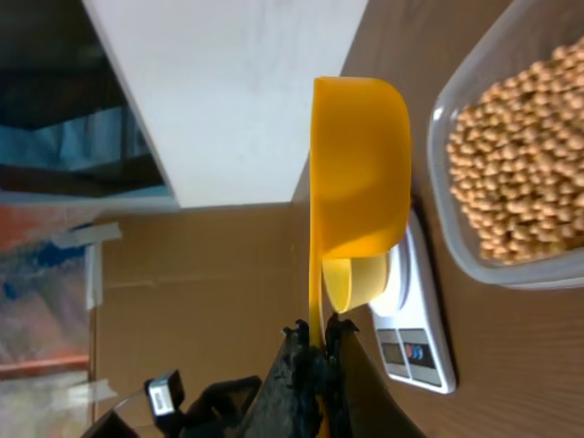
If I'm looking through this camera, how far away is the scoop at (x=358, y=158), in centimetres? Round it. It's 11 centimetres away.
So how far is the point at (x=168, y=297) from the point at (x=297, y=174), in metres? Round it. roughly 0.53 metres
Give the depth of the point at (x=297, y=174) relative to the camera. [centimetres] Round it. It's 109 centimetres away.
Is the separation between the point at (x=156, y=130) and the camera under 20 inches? No.
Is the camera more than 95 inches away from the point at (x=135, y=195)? No.
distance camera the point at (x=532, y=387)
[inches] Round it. About 11 inches from the camera.
